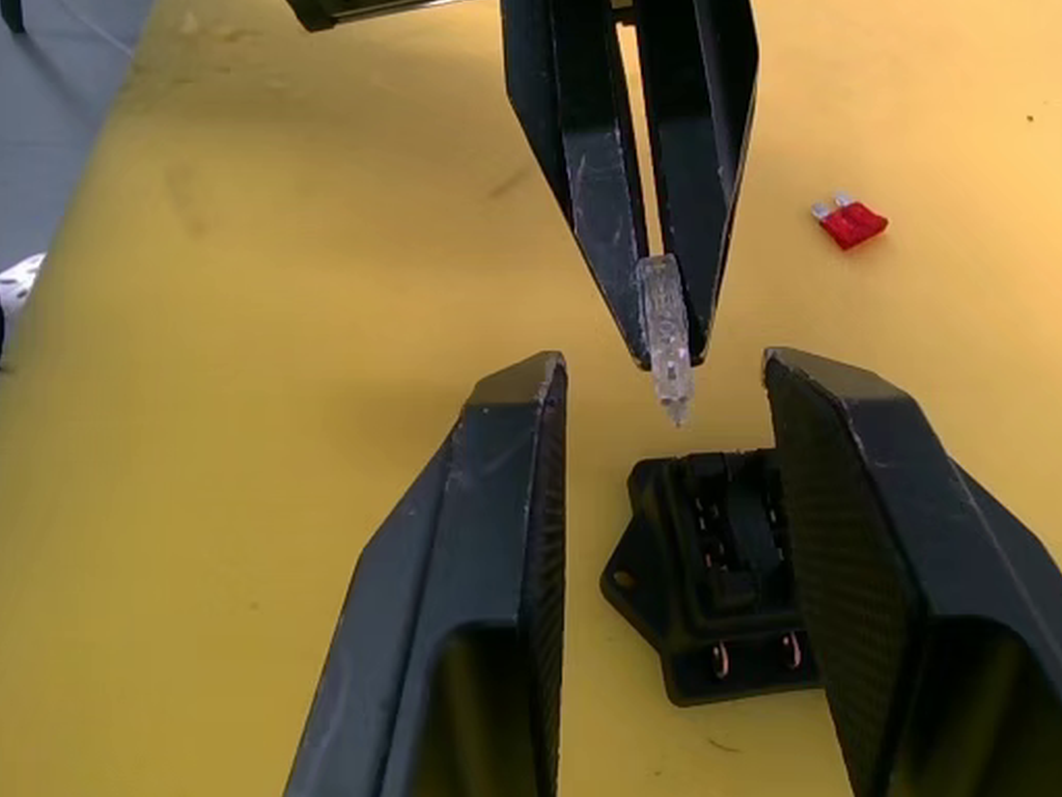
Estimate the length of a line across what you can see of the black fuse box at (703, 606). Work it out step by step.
True size ~ 4.8 cm
Edges: (676, 458), (721, 699)
Size in pixels = sqrt((721 - 676)**2 + (699 - 458)**2) = 245 px
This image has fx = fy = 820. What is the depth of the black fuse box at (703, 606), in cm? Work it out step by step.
Depth = focal length * true size / size in pixels = 820 * 4.8 / 245 = 16.1 cm
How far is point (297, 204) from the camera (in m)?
0.22
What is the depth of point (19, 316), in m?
0.20
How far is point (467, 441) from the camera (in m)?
0.07
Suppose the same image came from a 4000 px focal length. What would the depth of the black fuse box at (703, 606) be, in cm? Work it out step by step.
Depth = focal length * true size / size in pixels = 4000 * 4.8 / 245 = 78.4 cm
